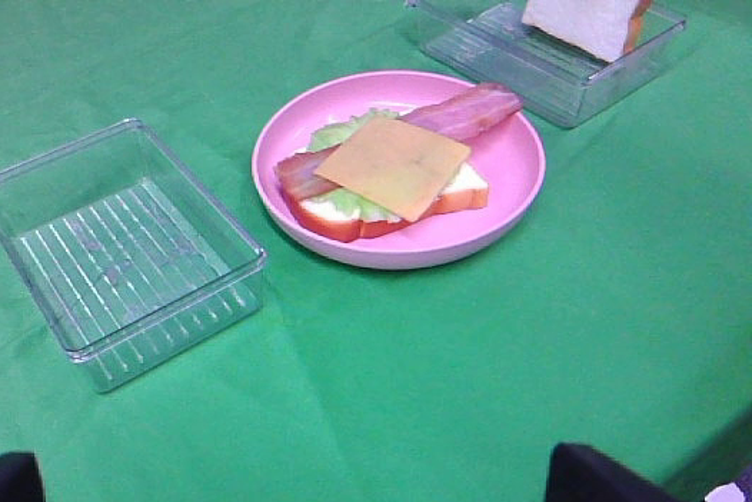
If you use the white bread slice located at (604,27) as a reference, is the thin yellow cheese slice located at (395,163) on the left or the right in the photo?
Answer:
left
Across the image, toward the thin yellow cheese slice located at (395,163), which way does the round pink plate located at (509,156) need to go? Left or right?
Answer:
left
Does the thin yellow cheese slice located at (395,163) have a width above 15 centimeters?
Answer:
nope
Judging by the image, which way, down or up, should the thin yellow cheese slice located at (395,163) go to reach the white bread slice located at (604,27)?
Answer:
up
